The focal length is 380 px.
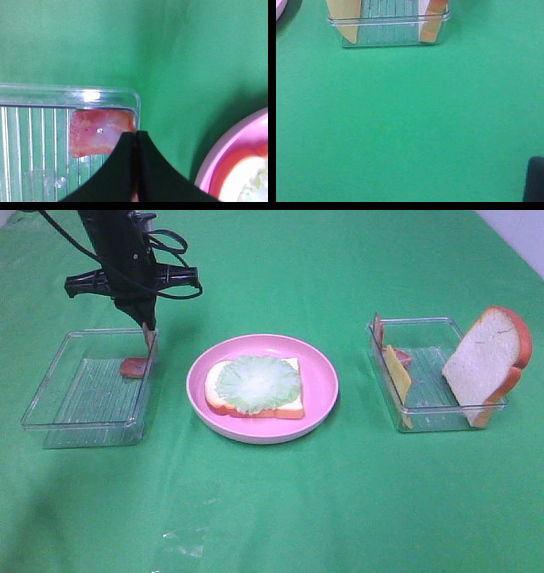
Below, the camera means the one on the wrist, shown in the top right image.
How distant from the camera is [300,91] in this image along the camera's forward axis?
404 mm

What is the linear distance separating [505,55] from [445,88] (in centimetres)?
7.8

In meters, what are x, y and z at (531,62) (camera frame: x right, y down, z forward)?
(0.128, -0.041, 0.419)

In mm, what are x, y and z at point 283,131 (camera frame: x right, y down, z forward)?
(-129, 31, 377)

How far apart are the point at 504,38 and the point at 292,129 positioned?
0.825 feet

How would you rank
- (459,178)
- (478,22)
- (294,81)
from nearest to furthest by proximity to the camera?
(459,178), (294,81), (478,22)

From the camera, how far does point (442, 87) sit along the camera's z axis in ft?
1.324

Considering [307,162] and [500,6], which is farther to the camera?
[500,6]

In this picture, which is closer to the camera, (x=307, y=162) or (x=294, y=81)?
(x=307, y=162)

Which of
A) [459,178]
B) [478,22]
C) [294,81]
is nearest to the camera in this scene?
[459,178]

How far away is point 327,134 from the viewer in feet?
1.229

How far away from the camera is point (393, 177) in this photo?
350 millimetres

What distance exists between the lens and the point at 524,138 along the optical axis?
370 millimetres

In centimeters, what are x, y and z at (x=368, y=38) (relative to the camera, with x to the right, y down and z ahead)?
(-4.6, -7.0, 42.3)

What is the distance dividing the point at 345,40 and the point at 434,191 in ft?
0.634

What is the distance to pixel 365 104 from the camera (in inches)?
15.51

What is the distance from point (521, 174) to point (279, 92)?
0.841 ft

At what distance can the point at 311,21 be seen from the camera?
0.459 metres

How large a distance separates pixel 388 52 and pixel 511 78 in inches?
5.29

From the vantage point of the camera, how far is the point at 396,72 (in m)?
0.416

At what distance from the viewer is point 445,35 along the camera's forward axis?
1.451 ft

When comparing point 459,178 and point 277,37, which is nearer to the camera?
point 459,178

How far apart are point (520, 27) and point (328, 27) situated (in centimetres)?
22.3
